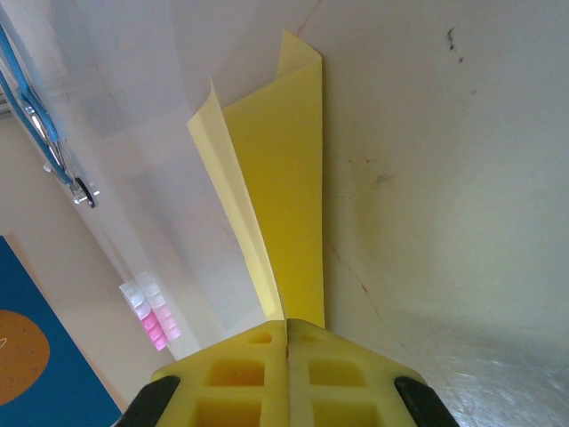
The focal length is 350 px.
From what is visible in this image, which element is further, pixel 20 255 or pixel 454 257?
pixel 20 255

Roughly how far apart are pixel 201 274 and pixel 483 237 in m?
0.212

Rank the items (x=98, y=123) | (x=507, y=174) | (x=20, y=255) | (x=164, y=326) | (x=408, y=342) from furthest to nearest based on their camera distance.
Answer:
1. (x=20, y=255)
2. (x=164, y=326)
3. (x=98, y=123)
4. (x=408, y=342)
5. (x=507, y=174)

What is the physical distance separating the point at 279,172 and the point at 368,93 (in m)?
0.031

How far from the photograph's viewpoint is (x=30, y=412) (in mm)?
595

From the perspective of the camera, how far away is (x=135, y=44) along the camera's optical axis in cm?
15.6

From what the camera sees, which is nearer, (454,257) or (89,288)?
(454,257)

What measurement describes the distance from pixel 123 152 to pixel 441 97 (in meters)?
0.236

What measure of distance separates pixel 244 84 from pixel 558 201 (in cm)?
8.9

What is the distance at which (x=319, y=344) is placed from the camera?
76 mm

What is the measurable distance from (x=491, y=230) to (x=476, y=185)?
1.1 cm

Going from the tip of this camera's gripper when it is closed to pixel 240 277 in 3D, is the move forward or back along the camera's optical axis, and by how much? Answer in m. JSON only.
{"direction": "forward", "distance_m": 0.107}

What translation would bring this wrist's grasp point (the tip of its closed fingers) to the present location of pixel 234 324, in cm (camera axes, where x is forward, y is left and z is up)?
(16.6, 3.8, -4.9)

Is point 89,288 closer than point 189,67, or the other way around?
point 189,67

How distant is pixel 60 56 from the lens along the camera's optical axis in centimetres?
25.1

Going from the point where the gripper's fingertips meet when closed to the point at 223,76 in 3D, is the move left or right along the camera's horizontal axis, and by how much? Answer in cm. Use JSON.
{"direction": "left", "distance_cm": 2.2}

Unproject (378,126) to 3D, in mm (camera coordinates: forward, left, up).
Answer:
(84, -23, 21)

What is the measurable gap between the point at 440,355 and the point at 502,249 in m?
0.048

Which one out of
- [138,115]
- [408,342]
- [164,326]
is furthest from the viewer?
[164,326]

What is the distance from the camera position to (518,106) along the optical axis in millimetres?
60

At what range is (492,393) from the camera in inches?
3.90

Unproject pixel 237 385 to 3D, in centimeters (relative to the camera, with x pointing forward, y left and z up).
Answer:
(7.3, 0.9, -3.6)

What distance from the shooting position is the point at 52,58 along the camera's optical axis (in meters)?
0.269

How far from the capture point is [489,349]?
0.301 feet

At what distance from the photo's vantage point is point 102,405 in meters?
0.643

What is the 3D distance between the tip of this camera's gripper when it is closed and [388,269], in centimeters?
3.7

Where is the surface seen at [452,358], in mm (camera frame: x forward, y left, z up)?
(104, -51, -44)
